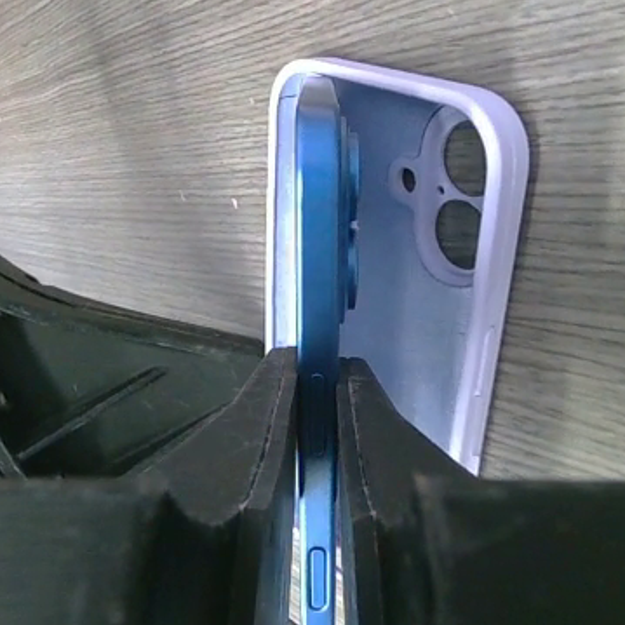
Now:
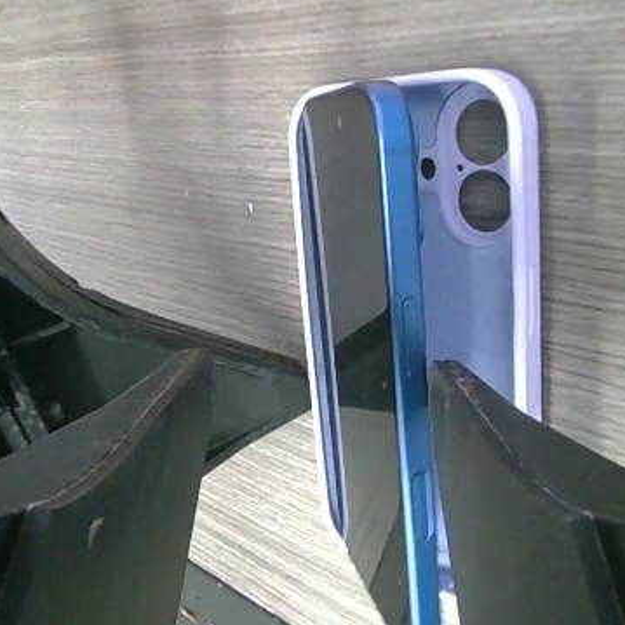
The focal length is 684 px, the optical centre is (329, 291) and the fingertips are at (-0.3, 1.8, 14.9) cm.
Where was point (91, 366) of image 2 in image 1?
[41, 358]
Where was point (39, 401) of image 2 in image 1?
out of view
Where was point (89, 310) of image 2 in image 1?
[23, 299]
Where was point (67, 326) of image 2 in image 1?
out of view
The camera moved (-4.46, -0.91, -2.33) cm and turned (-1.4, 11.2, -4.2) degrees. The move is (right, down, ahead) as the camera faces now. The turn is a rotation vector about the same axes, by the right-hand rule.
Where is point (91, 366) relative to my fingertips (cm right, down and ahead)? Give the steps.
In image 1: (41, 358)
Lens distortion: small
Without the rotation = (41, 358) rotated by (1.4, -11.2, 4.2) degrees = (-136, 319)
Shift in x = -136 − 91 = -227 px
Pixels from centre = -136 − 329 = -465 px
Depth = (focal length × move right − pixels from centre × move ahead) ÷ shift = (684 × (-4.46) − (-465) × (-2.33)) ÷ (-227) = (-3050.64 − 1083.45) ÷ (-227) = -4134.09 ÷ (-227) = 18.2 cm
Right of the camera = (x − centre x) × depth ÷ focal length = (91 − 329) × 18.2 ÷ 684 = -6.3 cm
Down from the camera = (y − centre y) × depth ÷ focal length = (366 − 291) × 18.2 ÷ 684 = 2.0 cm
Offset = (right, down, depth) − fingertips = (-6.3, 2.0, 18.2) − (-0.3, 1.8, 14.9) = (-6.0, 0.2, 3.3) cm
Between the fingers? no
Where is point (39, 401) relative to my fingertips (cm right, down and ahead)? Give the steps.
In image 1: out of view, so can't triangulate
Estimated depth ≈ 18.1 cm
Right of the camera = (x − centre x) × depth ÷ focal length = (39 − 329) × 18.1 ÷ 684 = -7.7 cm
Down from the camera = (y − centre y) × depth ÷ focal length = (401 − 291) × 18.1 ÷ 684 = 2.9 cm
Offset = (right, down, depth) − fingertips = (-7.7, 2.9, 18.1) − (-0.3, 1.8, 14.9) = (-7.4, 1.1, 3.2) cm
Between the fingers? no
